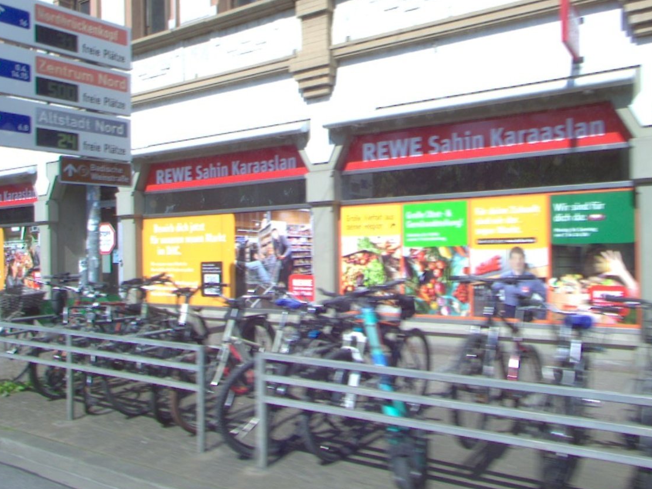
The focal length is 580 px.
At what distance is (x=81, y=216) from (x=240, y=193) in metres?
3.96

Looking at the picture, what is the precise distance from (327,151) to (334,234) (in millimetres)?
1244

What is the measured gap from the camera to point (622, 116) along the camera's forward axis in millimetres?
6852

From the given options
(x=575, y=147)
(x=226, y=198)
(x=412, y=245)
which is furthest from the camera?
(x=226, y=198)

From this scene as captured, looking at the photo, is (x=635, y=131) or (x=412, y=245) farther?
(x=412, y=245)

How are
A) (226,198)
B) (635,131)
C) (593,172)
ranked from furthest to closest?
1. (226,198)
2. (593,172)
3. (635,131)

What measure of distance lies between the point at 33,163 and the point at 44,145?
24.0 feet

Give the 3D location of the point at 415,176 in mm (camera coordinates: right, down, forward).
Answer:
(1798, -1303, 11537)

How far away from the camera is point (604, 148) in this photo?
6.93 m

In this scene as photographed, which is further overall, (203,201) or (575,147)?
(203,201)

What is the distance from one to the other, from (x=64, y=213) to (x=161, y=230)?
3.48 meters

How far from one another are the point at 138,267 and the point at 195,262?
1447 millimetres

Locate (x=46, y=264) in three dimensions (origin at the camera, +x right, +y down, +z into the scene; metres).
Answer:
(-6.32, 0.44, 13.22)

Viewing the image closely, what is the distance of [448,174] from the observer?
1307cm

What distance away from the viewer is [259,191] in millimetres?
12818

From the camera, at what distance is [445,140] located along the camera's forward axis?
26.6 feet

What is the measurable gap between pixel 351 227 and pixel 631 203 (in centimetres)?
390

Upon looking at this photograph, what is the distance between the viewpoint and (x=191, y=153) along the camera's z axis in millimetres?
10662

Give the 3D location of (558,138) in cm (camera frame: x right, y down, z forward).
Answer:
(297, -130, 728)

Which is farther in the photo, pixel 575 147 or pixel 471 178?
pixel 471 178

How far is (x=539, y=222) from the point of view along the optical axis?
742cm

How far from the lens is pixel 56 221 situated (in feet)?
43.5

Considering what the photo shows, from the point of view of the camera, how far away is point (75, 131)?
7.28 meters
